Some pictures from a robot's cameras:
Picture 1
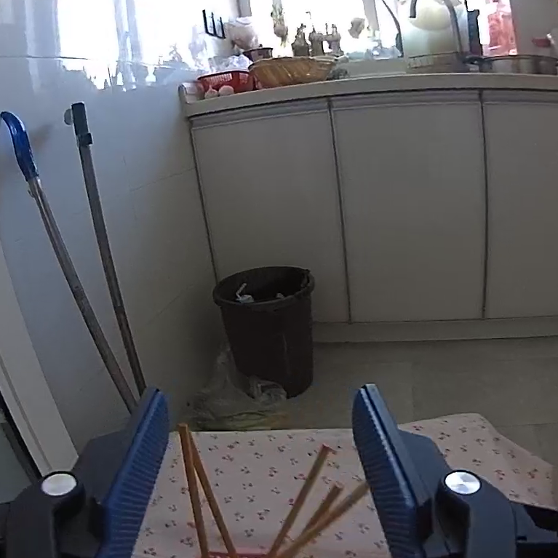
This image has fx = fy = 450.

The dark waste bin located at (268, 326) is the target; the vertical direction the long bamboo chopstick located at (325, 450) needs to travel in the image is up.
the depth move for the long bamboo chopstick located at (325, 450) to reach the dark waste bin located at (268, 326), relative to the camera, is farther
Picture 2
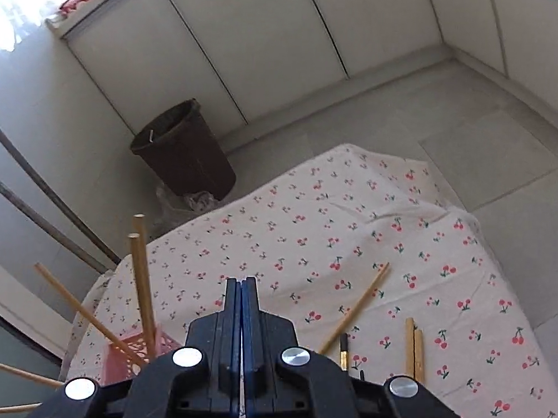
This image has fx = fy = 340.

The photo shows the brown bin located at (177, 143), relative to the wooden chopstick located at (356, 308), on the left.
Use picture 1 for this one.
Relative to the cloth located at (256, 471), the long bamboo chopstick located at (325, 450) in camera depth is closer.
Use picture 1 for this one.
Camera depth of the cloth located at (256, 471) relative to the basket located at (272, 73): closer.
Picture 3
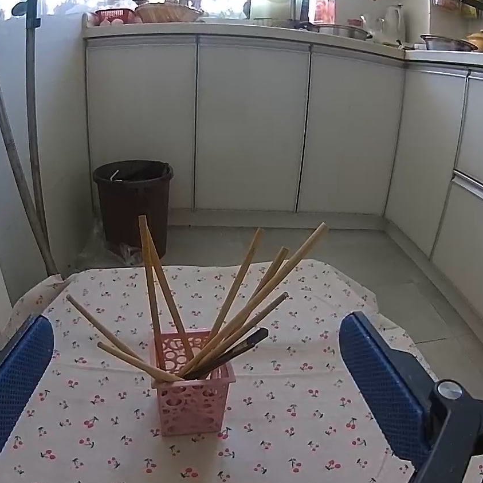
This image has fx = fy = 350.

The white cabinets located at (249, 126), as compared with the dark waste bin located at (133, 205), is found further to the right in the image.
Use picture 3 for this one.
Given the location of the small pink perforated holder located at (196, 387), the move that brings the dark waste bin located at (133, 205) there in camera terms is 194 mm right, 195 mm down and 756 mm back.
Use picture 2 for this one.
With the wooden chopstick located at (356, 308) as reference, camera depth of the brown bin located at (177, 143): farther.
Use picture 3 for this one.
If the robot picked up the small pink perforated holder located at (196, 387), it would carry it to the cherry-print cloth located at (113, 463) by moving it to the left in the frame.
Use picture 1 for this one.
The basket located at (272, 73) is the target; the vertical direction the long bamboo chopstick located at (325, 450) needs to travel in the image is up.
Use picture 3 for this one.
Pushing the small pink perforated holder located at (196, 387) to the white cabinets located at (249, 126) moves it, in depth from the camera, farther
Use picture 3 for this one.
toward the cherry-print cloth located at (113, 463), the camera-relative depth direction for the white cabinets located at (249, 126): closer
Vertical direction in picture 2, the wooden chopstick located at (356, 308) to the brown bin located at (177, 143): up.
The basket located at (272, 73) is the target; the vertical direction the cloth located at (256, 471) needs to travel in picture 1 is up.
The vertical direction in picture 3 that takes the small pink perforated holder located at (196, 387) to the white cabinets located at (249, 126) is up.
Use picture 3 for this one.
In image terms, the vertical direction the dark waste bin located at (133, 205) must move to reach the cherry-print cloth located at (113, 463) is down.
